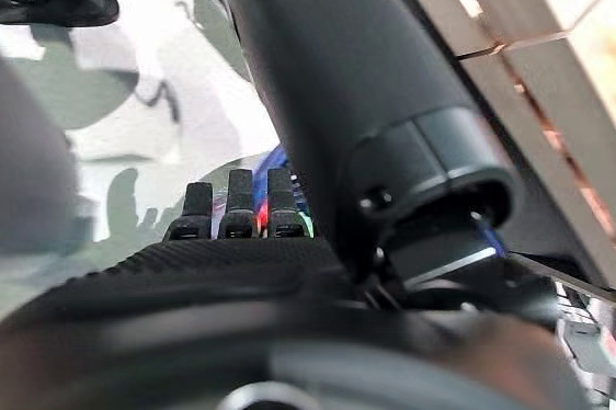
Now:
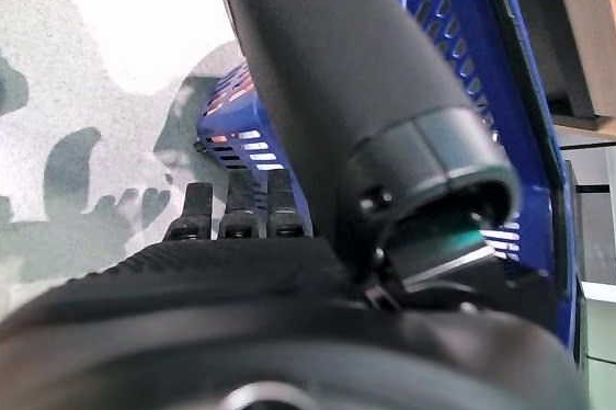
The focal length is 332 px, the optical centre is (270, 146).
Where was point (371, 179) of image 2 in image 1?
on the gripper
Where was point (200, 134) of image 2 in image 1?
hidden
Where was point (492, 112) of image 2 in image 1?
hidden
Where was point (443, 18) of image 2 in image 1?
hidden
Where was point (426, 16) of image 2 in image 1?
hidden
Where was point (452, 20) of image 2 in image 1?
hidden
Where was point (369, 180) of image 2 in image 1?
on the gripper
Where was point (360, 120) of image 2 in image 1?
on the gripper
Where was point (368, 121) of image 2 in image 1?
on the gripper
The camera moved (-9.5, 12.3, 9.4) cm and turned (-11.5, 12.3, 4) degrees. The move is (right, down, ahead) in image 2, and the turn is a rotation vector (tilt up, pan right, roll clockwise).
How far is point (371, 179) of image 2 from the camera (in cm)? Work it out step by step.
Same point in image 1: it moves with the camera, so can't triangulate
Depth ~ 5.5 cm
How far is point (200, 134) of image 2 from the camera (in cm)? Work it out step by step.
Same point in image 1: hidden, so can't triangulate
Depth ~ 46.4 cm
